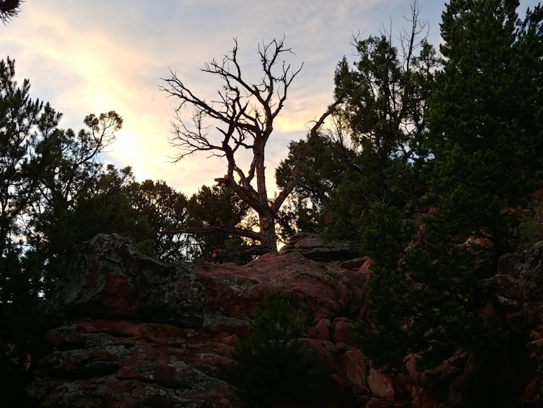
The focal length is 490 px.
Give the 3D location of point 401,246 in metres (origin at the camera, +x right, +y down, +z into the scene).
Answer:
(3.14, 1.02, 11.74)

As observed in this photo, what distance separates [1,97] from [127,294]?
22.7ft

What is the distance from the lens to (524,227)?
11515mm

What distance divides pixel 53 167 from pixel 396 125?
16.3 metres

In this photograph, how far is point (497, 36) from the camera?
13013mm

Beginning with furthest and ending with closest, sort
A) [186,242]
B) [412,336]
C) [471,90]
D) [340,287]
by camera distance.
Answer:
[186,242] > [340,287] > [471,90] > [412,336]

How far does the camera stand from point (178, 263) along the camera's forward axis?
15.6 m

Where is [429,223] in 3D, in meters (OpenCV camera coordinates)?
(3.68, 0.45, 11.33)

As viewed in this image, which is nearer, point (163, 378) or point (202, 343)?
point (163, 378)

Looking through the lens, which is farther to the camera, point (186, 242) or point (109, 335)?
point (186, 242)

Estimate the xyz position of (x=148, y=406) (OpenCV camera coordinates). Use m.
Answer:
(-2.72, 4.49, 10.71)

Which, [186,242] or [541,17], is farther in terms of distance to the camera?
[186,242]

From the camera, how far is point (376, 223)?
38.4 ft

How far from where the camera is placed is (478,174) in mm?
10837

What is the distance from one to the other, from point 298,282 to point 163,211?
17803 mm

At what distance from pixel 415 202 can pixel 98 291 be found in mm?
14783

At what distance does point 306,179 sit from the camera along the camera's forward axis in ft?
102

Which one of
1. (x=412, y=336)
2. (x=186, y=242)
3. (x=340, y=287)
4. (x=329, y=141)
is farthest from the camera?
(x=186, y=242)

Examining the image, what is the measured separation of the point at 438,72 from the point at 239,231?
1576cm

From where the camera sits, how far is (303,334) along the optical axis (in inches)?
597

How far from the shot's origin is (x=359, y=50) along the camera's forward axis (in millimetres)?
25866

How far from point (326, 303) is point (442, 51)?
29.5 feet

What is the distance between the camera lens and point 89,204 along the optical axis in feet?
49.4
